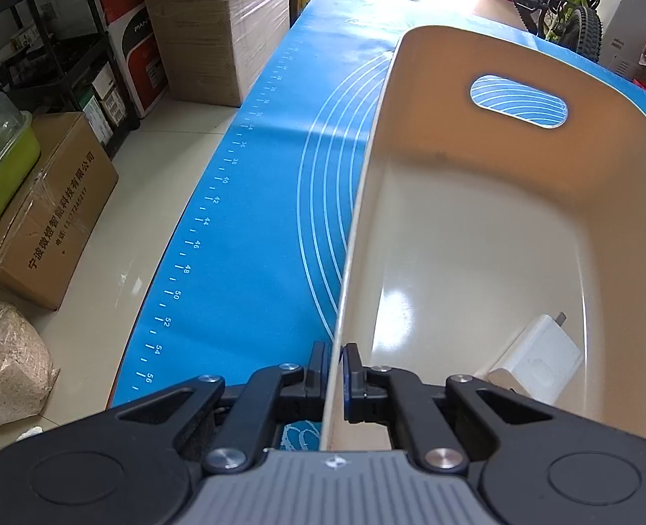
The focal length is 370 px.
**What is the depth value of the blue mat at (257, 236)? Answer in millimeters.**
260 millimeters

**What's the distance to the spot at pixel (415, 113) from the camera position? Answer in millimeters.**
258 millimeters

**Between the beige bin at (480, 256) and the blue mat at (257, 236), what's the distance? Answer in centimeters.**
16 centimeters

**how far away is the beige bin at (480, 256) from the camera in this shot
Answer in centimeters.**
26 centimeters

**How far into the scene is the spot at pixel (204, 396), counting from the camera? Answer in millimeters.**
79 millimeters

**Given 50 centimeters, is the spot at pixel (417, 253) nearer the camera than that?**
yes

